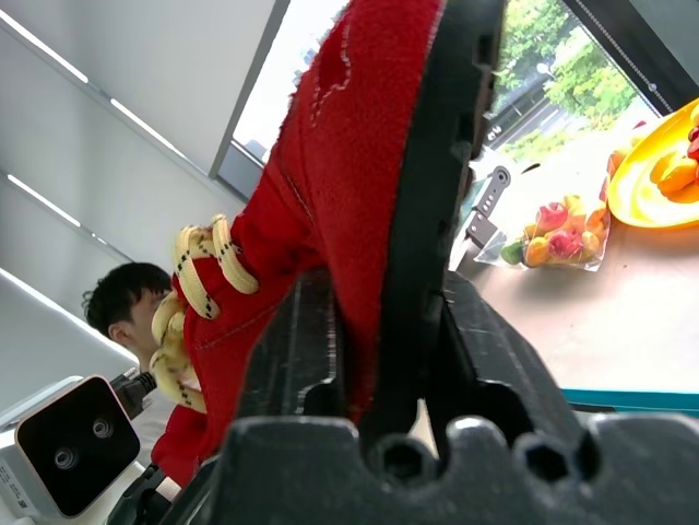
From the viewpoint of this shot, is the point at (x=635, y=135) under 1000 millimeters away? yes
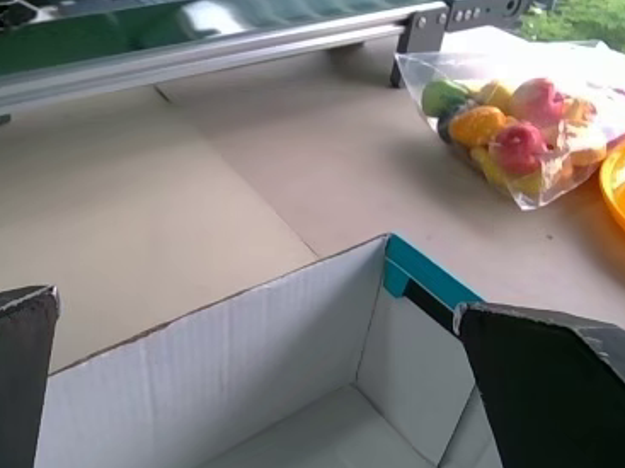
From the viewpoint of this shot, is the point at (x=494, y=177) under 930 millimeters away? yes
